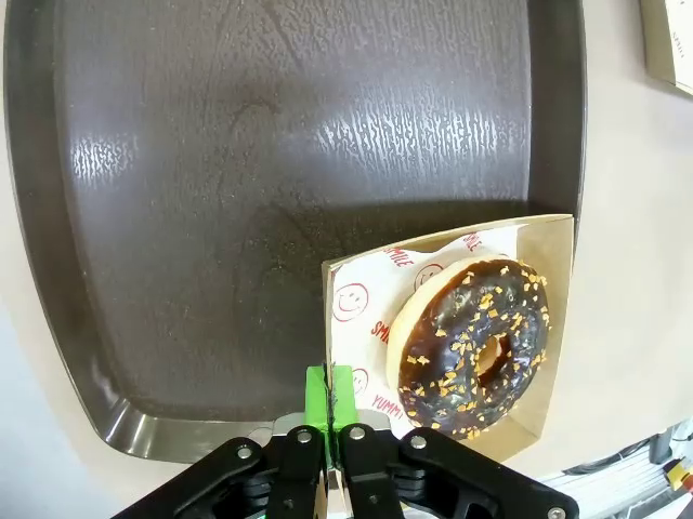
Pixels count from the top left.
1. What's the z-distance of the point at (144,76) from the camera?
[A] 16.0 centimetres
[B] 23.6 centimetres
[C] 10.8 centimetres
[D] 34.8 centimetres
A
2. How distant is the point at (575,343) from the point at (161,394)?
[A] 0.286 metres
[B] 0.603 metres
A
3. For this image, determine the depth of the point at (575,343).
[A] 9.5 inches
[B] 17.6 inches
A
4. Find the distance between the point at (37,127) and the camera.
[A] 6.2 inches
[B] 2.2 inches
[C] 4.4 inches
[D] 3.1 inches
A
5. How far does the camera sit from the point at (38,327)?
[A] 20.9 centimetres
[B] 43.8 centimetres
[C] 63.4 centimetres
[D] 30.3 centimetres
A
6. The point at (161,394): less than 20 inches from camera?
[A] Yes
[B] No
A
